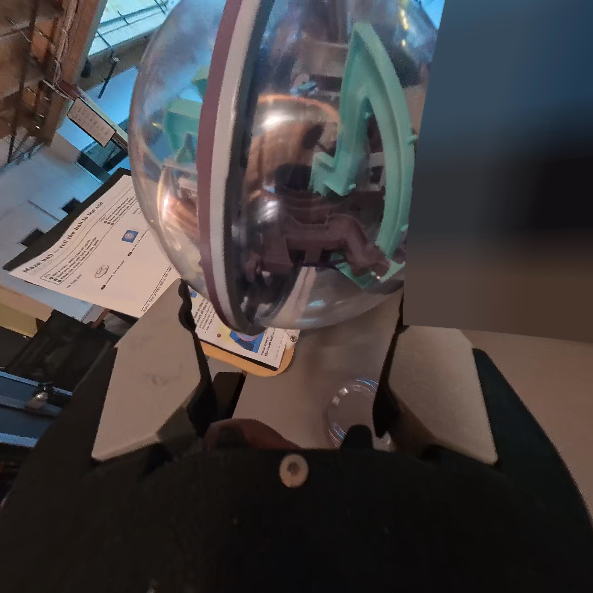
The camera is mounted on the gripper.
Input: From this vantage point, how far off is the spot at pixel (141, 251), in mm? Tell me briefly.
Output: Its depth is about 440 millimeters.
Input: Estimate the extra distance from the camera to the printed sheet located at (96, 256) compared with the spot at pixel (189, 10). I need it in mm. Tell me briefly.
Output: By about 345 millimeters.
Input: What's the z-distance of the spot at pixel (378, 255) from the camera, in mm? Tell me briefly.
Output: Somewhere near 87 millimeters.
